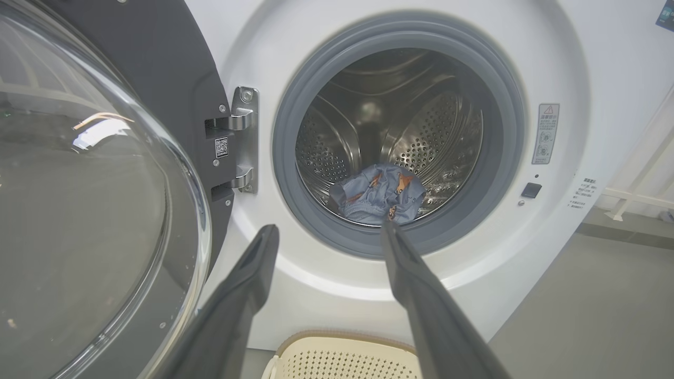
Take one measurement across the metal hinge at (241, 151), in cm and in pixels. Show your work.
Physical span ≈ 12.2 cm
Edge pixels: (241, 191), (242, 87)
Apparent span = √((242 - 241)² + (191 - 87)²) = 104 px
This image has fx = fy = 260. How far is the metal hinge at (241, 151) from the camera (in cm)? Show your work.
Depth = focal length · physical span / apparent span = 260 · 12.2 / 104 = 30.5 cm
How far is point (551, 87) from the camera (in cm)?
28.3
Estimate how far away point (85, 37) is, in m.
0.136
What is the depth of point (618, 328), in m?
0.695
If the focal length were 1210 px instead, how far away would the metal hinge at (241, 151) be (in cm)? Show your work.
Depth = focal length · physical span / apparent span = 1210 · 12.2 / 104 = 141.9 cm
